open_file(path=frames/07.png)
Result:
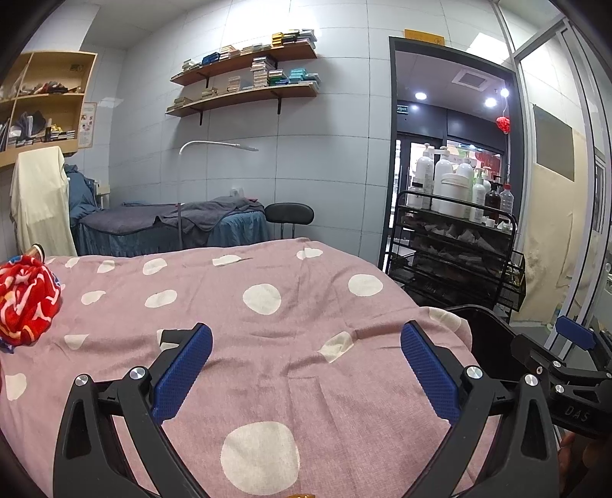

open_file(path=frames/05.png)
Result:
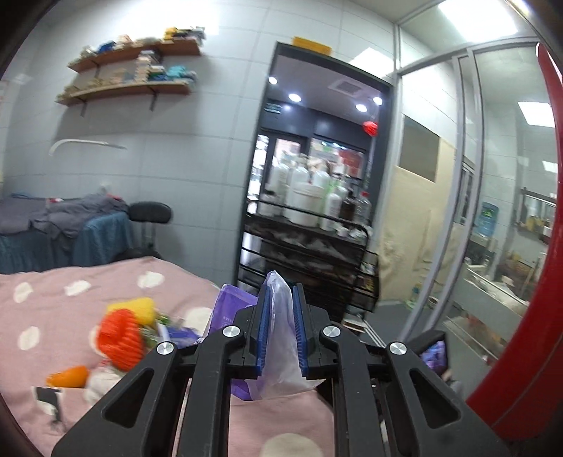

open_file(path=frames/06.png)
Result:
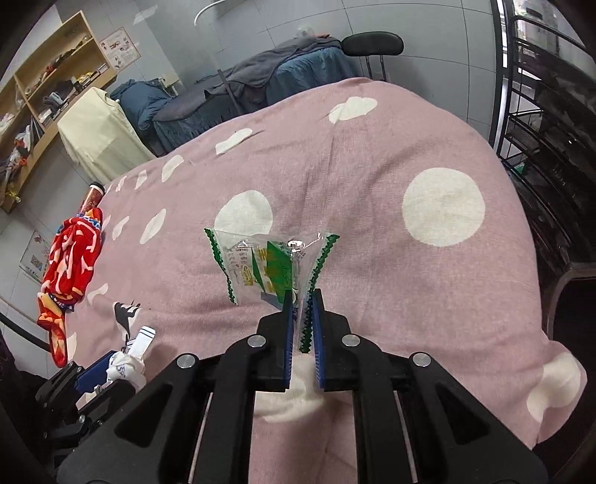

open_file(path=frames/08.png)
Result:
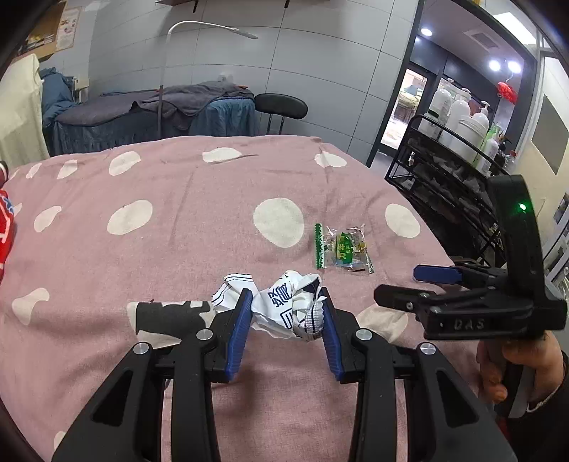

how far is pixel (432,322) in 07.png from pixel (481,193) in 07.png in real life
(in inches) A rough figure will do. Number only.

26

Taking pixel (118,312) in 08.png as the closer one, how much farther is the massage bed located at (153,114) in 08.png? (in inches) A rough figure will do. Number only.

20

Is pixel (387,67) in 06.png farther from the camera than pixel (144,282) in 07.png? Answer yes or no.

Yes.

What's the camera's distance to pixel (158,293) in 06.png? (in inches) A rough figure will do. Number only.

8

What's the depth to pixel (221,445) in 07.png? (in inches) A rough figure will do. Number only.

5

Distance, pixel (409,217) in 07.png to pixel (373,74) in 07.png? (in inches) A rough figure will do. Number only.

41

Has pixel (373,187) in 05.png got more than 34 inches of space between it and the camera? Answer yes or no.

Yes.

